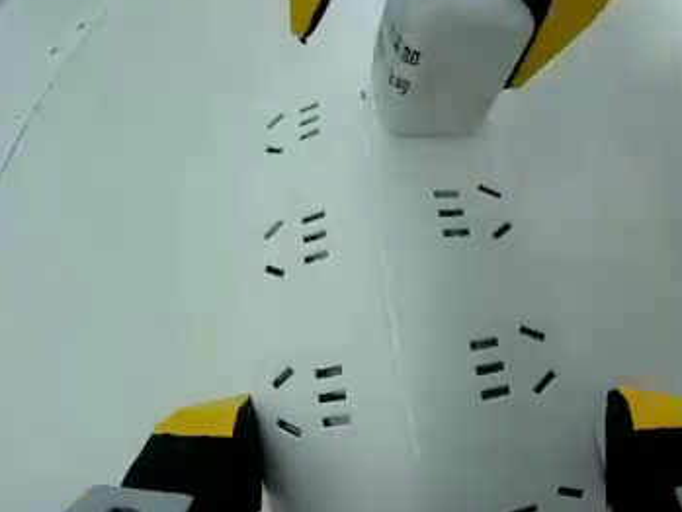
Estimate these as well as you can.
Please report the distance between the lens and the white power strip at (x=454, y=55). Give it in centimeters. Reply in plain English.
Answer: It's about 10.0 centimetres away.
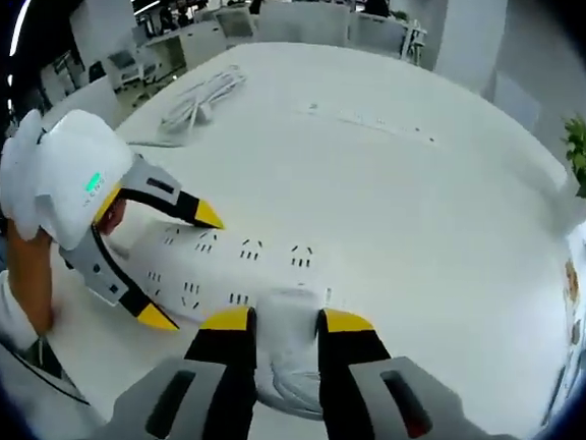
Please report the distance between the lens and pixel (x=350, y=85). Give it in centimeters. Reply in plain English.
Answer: It's about 42.7 centimetres away.
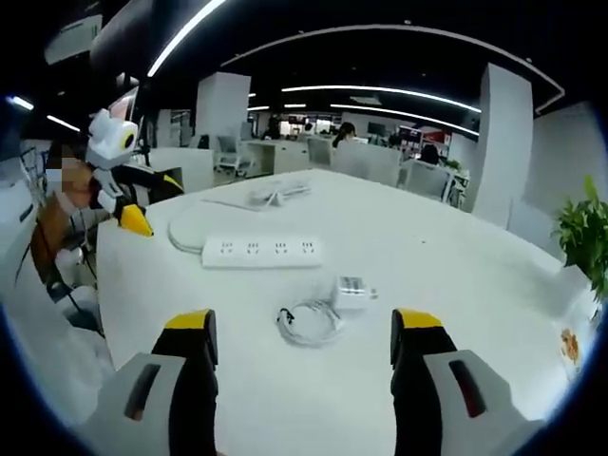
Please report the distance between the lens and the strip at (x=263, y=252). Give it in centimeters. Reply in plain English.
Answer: It's about 32.3 centimetres away.
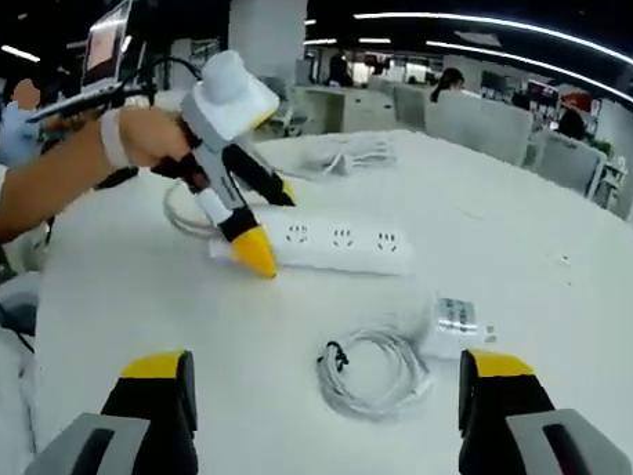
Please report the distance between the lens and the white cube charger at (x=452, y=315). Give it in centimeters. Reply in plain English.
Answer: It's about 19.0 centimetres away.
